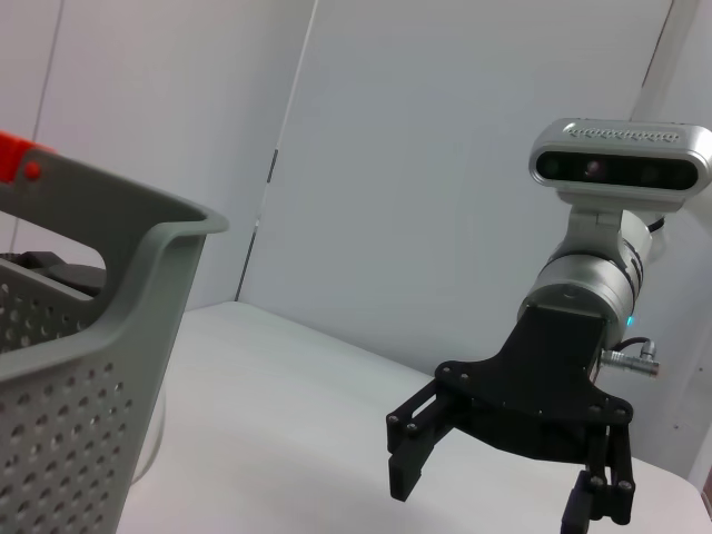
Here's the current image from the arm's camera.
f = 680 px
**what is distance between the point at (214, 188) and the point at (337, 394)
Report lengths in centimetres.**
roughly 26.8 cm

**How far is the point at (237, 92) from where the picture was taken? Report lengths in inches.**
Maybe 28.9 in.

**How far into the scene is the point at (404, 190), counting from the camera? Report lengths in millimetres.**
Somewhere near 819 mm.

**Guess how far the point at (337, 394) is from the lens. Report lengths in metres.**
I'd say 0.654 m.

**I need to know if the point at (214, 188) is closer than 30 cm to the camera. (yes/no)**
No.

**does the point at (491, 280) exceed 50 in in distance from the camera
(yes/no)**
No.

